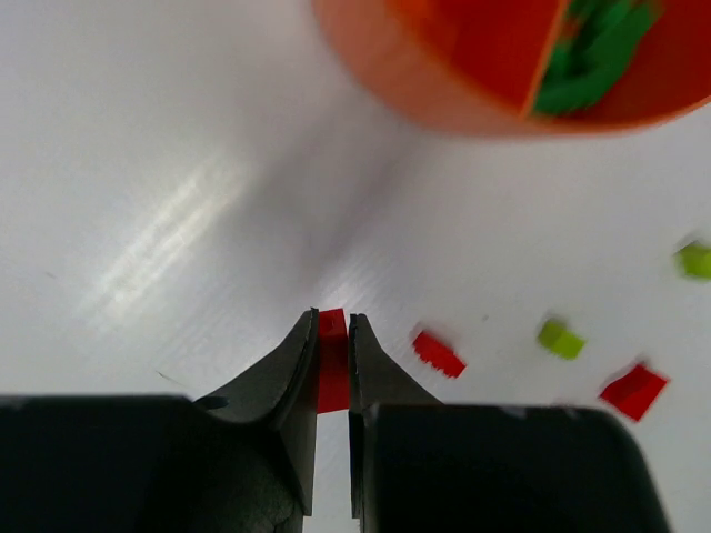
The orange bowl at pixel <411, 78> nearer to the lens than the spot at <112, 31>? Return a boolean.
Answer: true
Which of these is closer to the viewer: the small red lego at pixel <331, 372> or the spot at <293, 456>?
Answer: the spot at <293, 456>
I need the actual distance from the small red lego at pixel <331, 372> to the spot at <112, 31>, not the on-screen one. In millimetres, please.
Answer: around 154 mm
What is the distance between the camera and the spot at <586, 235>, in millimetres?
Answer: around 227 mm
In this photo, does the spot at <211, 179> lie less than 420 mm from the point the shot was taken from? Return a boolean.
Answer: true
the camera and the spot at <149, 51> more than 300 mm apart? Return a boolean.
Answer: false
